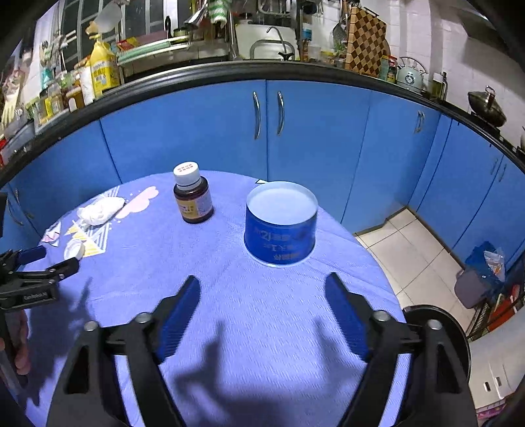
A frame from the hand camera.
Q1. Can you tell me whether the blue paper cup or the small white cap @ (186, 172) is smaller in real life?
A1. the small white cap

Q2. Horizontally, relative to the blue paper cup, is the white tissue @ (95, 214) left or right in the picture?
A2. left

Q3. Compared with the blue paper cup, is the small white cap @ (186, 172) on the right or the left in the picture?
A3. left

